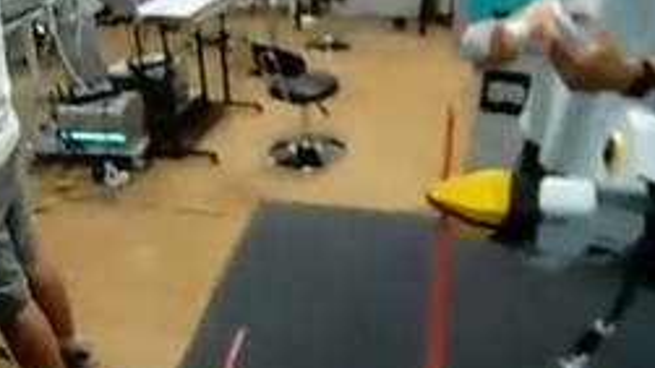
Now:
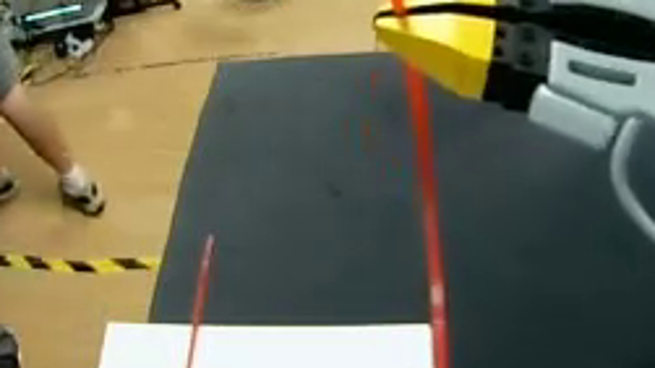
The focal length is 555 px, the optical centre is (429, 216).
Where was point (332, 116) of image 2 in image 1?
[364, 261]
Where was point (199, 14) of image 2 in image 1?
[235, 172]
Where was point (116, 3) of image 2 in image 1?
[158, 144]
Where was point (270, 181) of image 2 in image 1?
[298, 309]
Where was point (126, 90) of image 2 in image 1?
[154, 227]
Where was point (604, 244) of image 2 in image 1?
out of view
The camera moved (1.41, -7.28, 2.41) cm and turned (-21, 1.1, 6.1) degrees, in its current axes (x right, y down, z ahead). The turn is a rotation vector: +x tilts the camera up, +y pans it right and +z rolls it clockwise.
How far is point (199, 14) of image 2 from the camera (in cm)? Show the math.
Same point in image 1: (235, 172)
Lens distortion: too large to triangulate
Estimated depth ≈ 219.1 cm
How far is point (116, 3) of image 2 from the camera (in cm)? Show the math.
Same point in image 1: (158, 144)
Lens distortion: too large to triangulate
Estimated depth ≈ 217.6 cm
